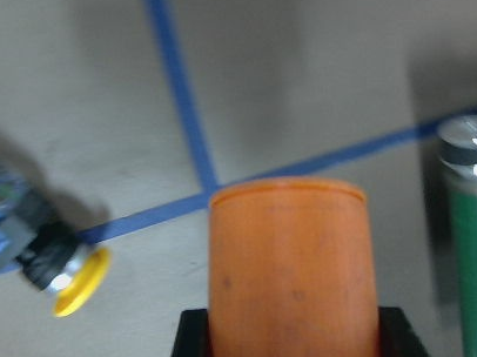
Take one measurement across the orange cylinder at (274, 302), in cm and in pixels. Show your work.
True size ≈ 4.3 cm
Opposite edges: (209, 304), (377, 300)
Apparent size = √((377 − 209)² + (304 − 300)²) = 168 px
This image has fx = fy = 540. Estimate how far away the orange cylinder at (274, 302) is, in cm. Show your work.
Depth = focal length × true size ÷ apparent size = 540 × 4.3 ÷ 168 = 13.8 cm
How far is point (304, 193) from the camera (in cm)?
13.9
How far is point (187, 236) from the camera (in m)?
0.303
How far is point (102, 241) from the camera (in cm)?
29.4
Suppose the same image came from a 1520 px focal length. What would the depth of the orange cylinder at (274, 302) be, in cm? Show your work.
Depth = focal length × true size ÷ apparent size = 1520 × 4.3 ÷ 168 = 38.9 cm
